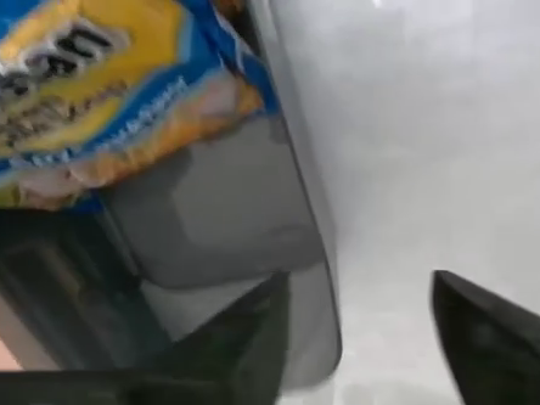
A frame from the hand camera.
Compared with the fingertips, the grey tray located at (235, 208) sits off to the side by 6.0 centimetres left.
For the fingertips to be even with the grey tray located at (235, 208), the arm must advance 11.3 centimetres.
